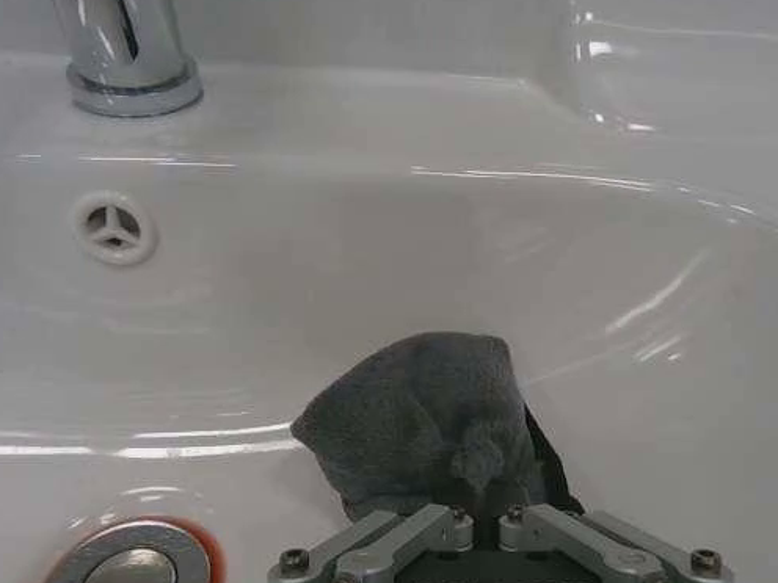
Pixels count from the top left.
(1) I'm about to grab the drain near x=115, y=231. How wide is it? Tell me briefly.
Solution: Around 3.0 centimetres across.
